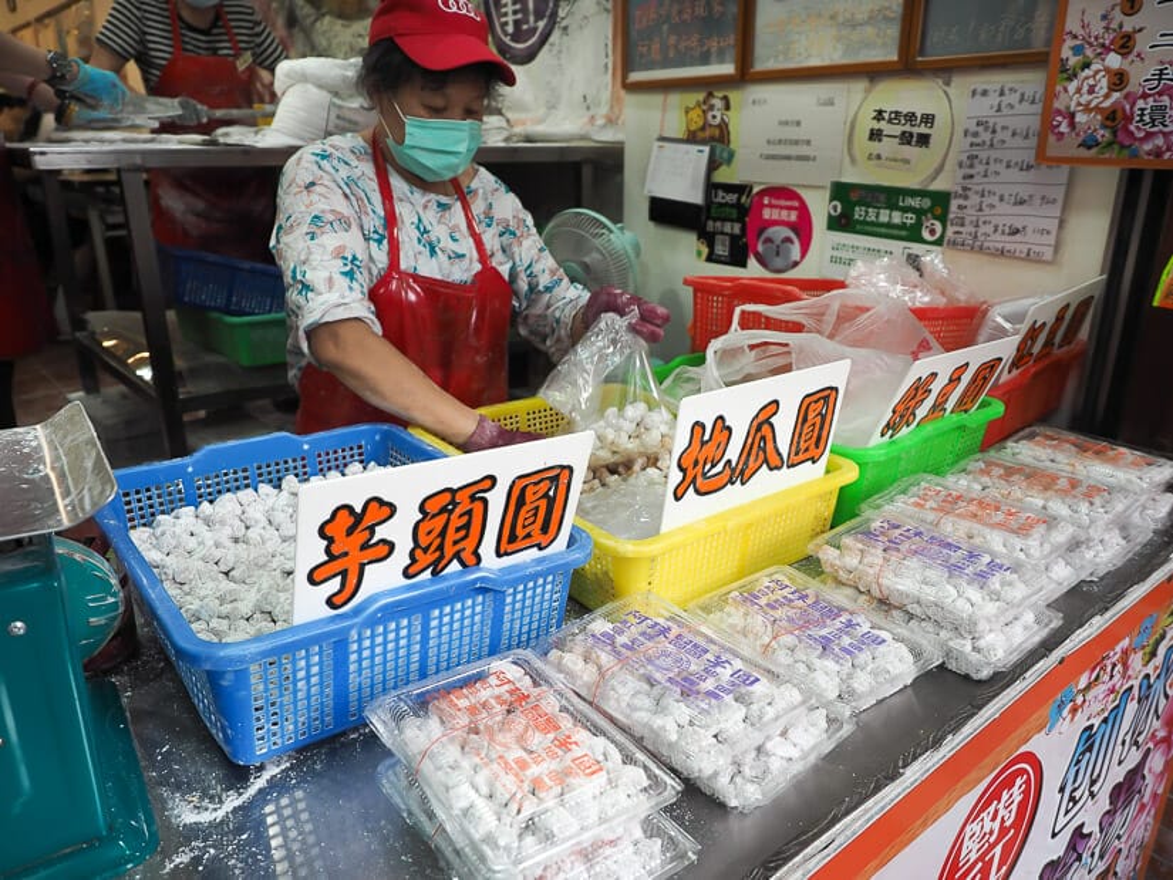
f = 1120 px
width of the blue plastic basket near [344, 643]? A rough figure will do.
0.4 meters

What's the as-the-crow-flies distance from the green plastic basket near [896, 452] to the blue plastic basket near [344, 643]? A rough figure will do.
0.7 meters

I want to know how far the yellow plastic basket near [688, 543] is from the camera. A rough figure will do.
1.0 meters

